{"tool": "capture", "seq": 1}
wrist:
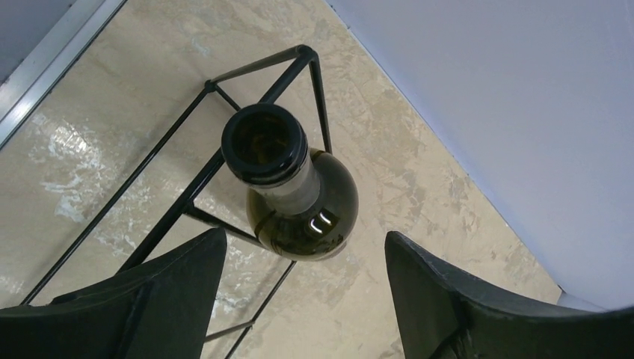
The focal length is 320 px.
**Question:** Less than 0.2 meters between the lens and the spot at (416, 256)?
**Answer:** yes

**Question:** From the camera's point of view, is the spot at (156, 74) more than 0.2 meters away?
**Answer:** yes

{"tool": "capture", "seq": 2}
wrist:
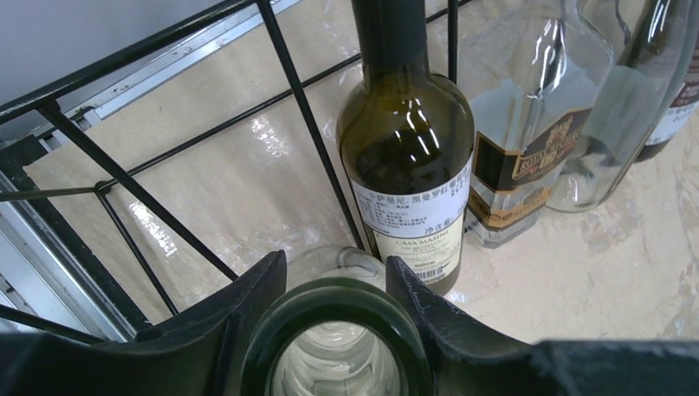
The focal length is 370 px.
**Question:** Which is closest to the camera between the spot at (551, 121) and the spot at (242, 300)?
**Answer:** spot at (242, 300)

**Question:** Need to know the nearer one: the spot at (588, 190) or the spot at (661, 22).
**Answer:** spot at (661, 22)

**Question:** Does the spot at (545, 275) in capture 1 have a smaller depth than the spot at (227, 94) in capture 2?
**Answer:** no

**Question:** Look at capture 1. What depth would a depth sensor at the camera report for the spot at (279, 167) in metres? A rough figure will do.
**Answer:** 0.10

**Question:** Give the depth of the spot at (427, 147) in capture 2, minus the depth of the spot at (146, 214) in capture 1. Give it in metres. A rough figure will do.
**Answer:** -0.13

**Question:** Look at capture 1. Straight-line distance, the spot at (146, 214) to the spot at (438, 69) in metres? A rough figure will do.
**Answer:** 0.35

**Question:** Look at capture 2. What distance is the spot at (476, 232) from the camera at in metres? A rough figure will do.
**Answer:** 0.34

